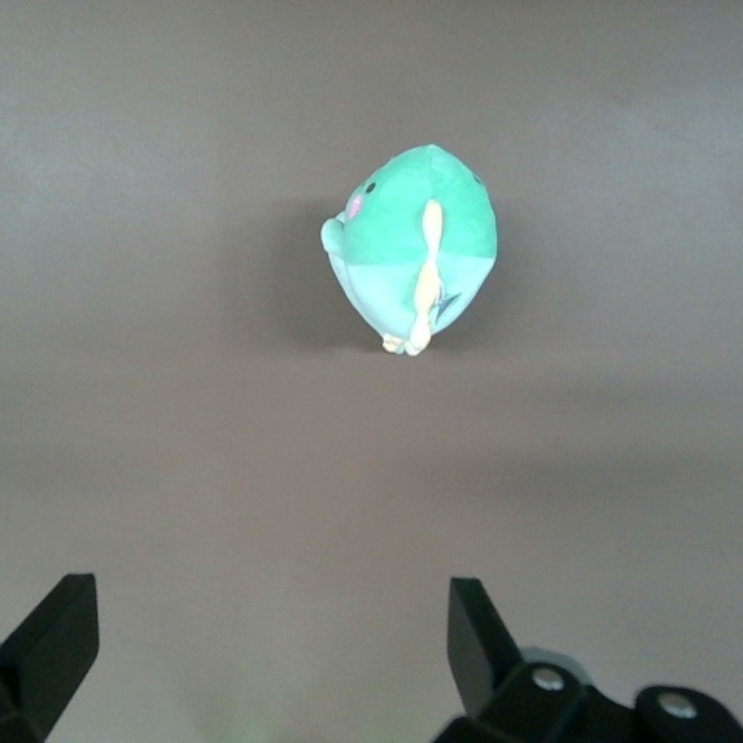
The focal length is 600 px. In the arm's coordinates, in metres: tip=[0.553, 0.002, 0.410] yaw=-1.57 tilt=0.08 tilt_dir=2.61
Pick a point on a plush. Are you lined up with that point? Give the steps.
Plush: at (412, 240)
Where the gripper would land: (319, 358)
Offset right in the picture: about 0.064 m
Offset up in the picture: about 0.102 m
Picture right, in the arm's axes = (cos(yaw), sin(yaw)) = (cos(-1.57), sin(-1.57)) = (0.001, -1.000)
Picture up, in the arm's axes = (-sin(yaw), cos(yaw)) = (1.000, 0.001)
Move = offset right * picture right + offset up * picture up = 0.064 * (0.001, -1.000) + 0.102 * (1.000, 0.001) = (0.102, -0.064) m
New position = tip + move = (0.553, 0.002) + (0.102, -0.064) = (0.655, -0.062) m
Distance to move = sqrt(0.102^2 + (-0.064)^2) = 0.120 m
Lined up (within 0.02 m)? 0.120 >= 0.02, so no
